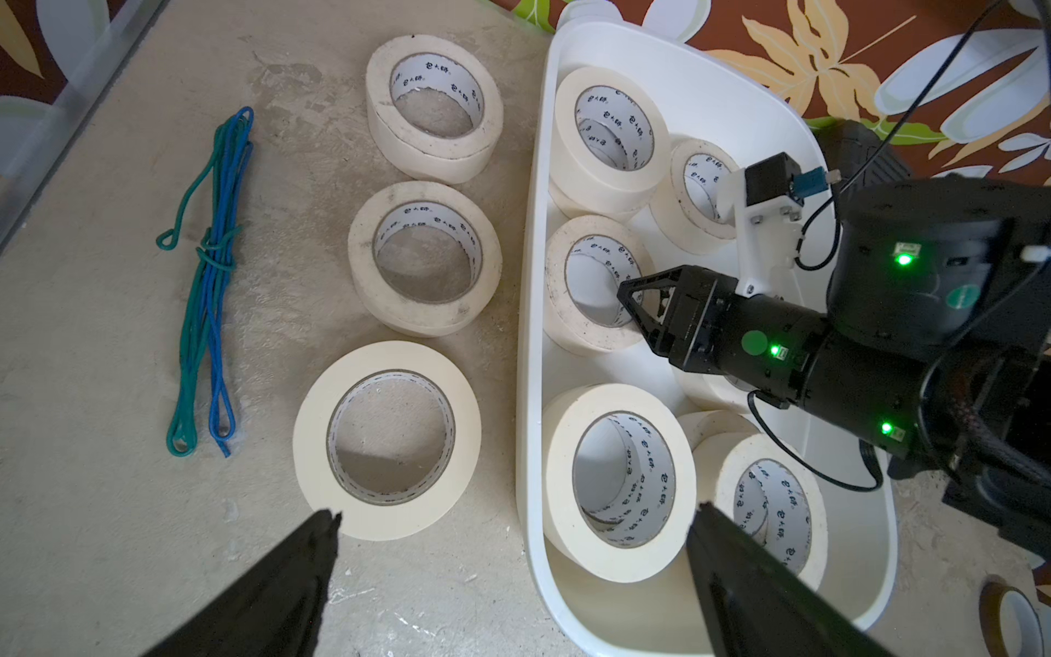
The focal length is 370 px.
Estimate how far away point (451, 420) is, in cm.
26.0
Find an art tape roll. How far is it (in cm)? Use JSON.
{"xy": [414, 62], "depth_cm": 32.3}
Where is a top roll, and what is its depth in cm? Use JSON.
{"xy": [611, 144], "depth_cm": 38.1}
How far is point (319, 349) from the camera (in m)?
0.271
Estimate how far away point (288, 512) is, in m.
0.242
